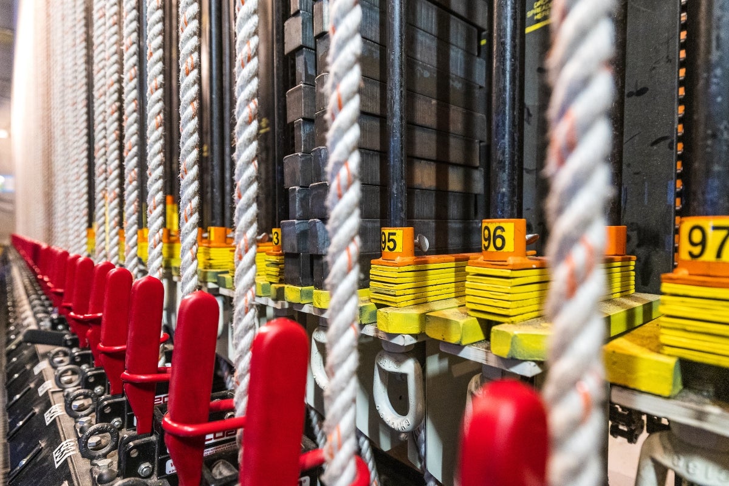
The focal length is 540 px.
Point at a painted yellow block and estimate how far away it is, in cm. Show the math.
Pixel: (540, 328)
Edges: (491, 347), (657, 305)
Size in the image = √((657 - 491)² + (347 - 305)²) = 171 px
Actual size ≈ 19.0 cm
Distance = focal length × actual size / size in the image = 540 × 19.0 / 171 = 60.0 cm
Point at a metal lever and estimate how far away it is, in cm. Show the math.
Pixel: (146, 347)
Edges: (140, 433), (149, 275)
Size in the image = √((149 - 140)² + (433 - 275)²) = 158 px
Actual size ≈ 18.0 cm
Distance = focal length × actual size / size in the image = 540 × 18.0 / 158 = 61.5 cm
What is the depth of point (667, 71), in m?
0.915
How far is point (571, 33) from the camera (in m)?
0.306
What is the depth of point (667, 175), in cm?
91.4
